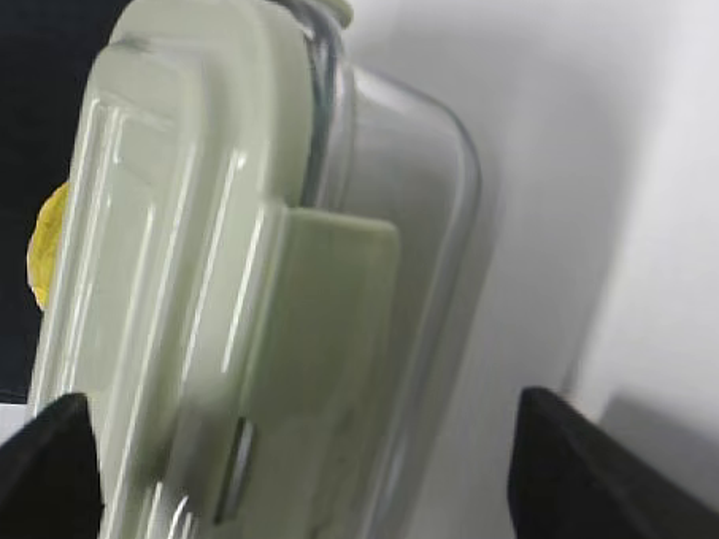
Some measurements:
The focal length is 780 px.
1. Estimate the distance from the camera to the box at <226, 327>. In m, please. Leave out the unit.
0.117
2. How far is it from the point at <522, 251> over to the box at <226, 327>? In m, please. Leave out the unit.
0.056
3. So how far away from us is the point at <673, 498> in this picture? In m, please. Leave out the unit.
0.089
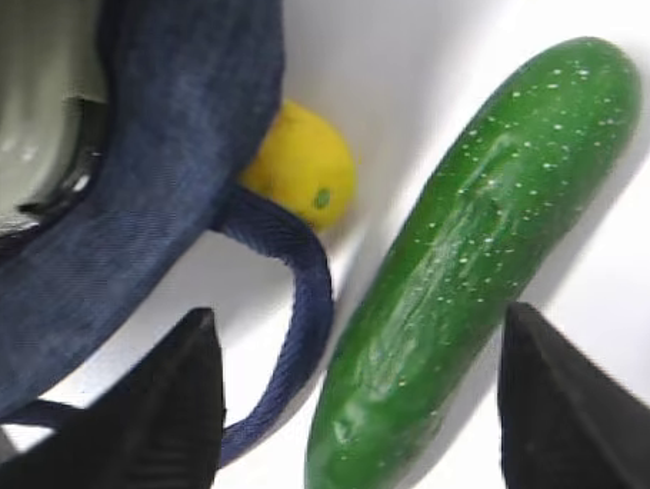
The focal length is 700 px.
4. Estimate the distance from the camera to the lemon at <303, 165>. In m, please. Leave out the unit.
0.223
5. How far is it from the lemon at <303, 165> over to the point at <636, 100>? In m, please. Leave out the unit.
0.100
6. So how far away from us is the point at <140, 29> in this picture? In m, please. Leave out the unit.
0.163
